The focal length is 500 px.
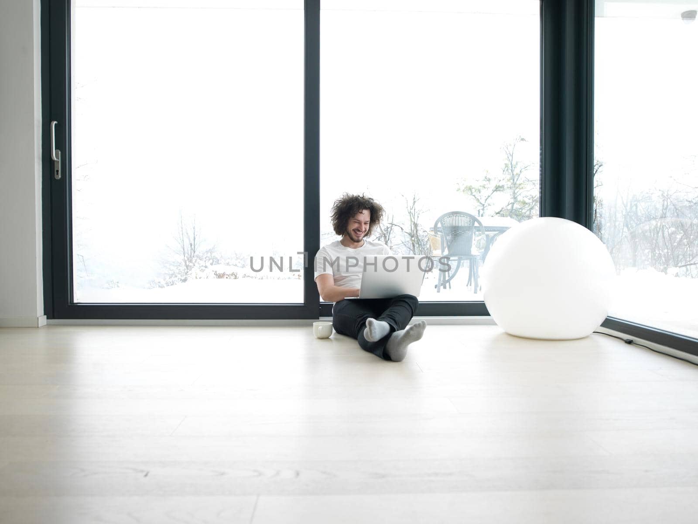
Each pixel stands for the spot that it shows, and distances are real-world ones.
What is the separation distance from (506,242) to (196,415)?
1.82m

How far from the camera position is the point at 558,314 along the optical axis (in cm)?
255

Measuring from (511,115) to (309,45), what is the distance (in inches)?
55.6

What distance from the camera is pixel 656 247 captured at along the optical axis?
2.50 m

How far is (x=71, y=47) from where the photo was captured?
10.4 ft

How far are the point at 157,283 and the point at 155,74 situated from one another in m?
1.36

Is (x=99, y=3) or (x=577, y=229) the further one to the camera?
(x=99, y=3)

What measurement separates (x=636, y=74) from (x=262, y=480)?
2791 mm

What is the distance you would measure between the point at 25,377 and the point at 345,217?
1719 mm

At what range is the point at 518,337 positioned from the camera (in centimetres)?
275

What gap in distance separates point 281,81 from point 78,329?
1998mm

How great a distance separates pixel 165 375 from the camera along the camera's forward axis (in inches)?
77.0

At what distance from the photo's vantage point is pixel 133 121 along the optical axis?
3262 millimetres

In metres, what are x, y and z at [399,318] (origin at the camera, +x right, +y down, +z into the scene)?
(0.24, 0.27, 2.41)

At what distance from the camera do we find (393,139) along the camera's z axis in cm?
334

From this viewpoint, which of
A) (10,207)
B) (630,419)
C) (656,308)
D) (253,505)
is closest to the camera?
(253,505)

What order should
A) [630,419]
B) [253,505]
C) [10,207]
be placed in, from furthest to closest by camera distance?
1. [10,207]
2. [630,419]
3. [253,505]

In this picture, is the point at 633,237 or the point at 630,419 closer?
the point at 630,419

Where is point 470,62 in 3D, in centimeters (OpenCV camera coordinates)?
(81, -134, 336)

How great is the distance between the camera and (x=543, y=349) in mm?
2463

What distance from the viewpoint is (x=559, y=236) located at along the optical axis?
2.53 metres

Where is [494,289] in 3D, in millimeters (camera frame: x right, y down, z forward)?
(778, 146, 2688)

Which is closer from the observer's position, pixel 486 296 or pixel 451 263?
pixel 486 296
